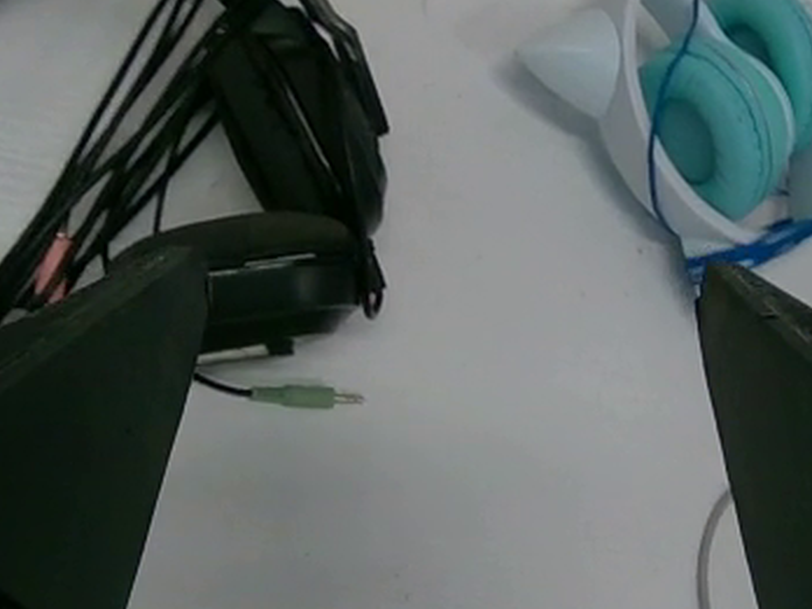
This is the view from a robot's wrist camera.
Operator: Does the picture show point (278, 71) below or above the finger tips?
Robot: Above
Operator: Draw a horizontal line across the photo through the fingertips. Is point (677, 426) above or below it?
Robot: Below
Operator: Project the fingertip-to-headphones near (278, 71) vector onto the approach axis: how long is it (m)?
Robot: Around 0.147 metres
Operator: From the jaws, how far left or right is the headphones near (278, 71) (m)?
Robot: Left by 0.066 metres
